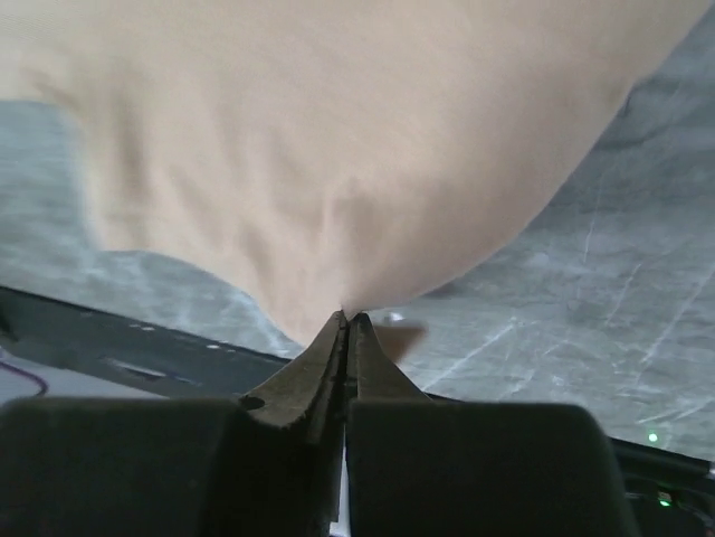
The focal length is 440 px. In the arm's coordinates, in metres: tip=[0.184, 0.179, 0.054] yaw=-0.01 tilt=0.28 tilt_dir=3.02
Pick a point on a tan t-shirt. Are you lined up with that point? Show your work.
Tan t-shirt: pixel (333, 156)
Going straight down, the gripper lands at: (377, 252)
Offset right in the image ≈ -0.019 m
Offset up in the image ≈ 0.033 m
Image right, in the arm's axes = (cos(yaw), sin(yaw)) = (cos(-0.01), sin(-0.01)) = (1.000, -0.010)
Image up, in the arm's axes = (-sin(yaw), cos(yaw)) = (0.010, 1.000)
Move = offset right × image right + offset up × image up = -0.019 × (1.000, -0.010) + 0.033 × (0.010, 1.000) = (-0.019, 0.033) m
Target = tip + move = (0.184, 0.179) + (-0.019, 0.033) = (0.165, 0.212) m
Length of the move = √((-0.019)² + 0.033²) = 0.038 m
Lined up (within 0.02 m)? 0.038 ≥ 0.02, so no
